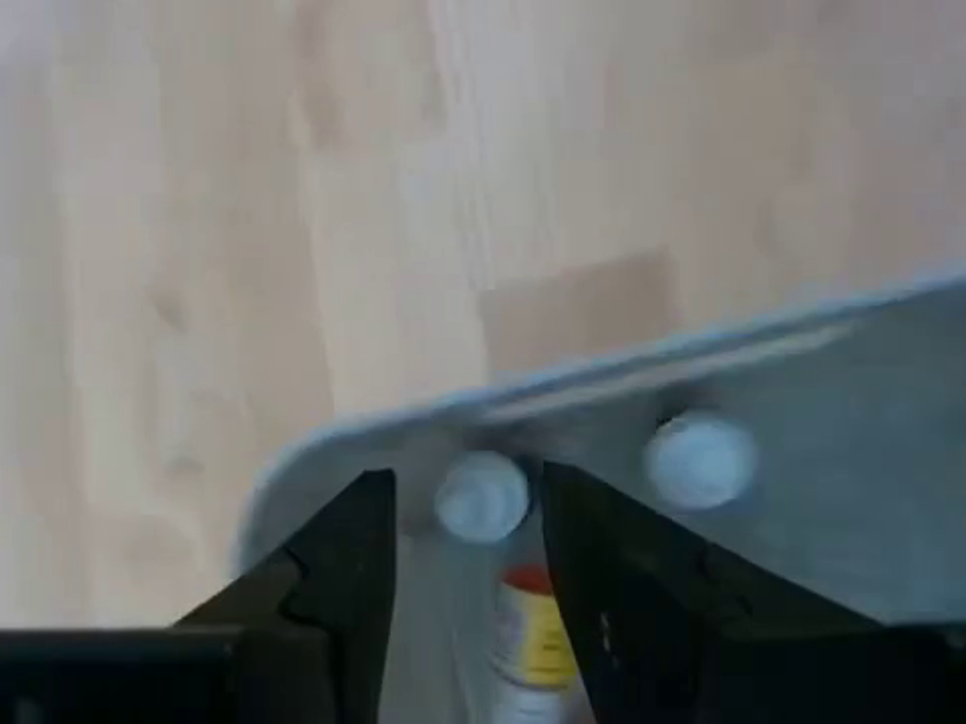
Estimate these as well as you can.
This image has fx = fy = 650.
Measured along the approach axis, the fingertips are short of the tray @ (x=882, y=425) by 2.7 centimetres.
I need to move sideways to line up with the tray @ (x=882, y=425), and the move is 9.0 centimetres to the right.
